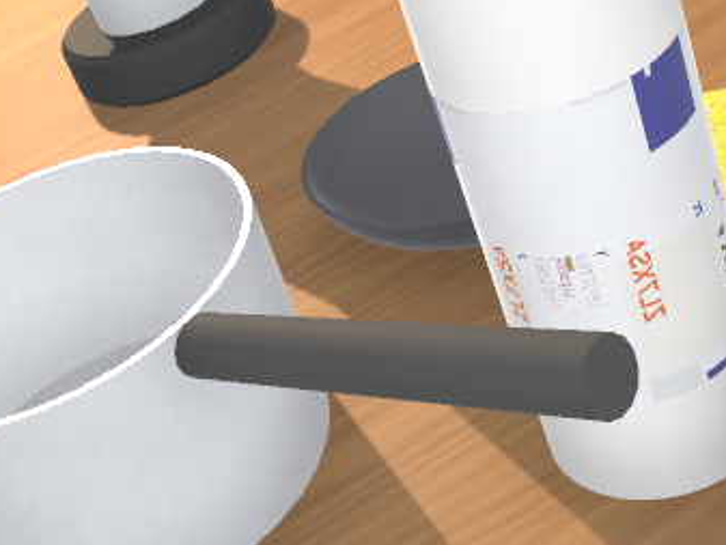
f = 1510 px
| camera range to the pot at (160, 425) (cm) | 49.6 |
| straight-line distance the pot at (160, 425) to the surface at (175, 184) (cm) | 13.9 |
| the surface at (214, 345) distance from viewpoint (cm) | 47.5 |
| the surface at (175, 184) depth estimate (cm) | 60.6 |
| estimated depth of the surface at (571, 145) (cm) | 42.3 |
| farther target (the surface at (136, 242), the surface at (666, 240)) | surface at (136, 242) |
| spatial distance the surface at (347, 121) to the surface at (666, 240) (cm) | 28.3 |
